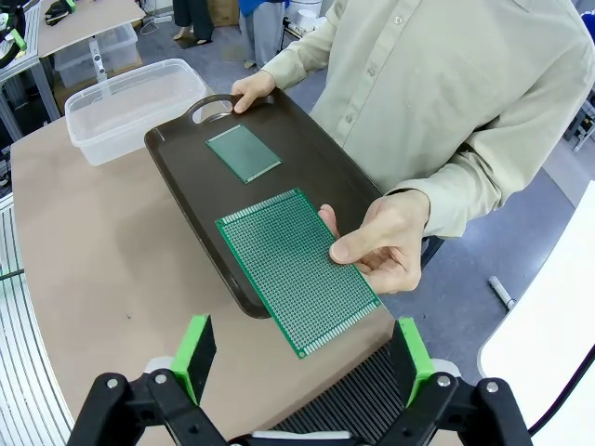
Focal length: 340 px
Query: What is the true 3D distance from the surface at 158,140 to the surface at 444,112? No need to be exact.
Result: 47 cm
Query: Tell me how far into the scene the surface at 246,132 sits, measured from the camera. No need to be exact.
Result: 58 cm
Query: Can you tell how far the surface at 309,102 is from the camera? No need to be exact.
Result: 215 cm
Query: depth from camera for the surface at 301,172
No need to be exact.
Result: 55 cm
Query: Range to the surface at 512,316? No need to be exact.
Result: 64 cm
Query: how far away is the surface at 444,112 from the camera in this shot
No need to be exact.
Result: 43 cm
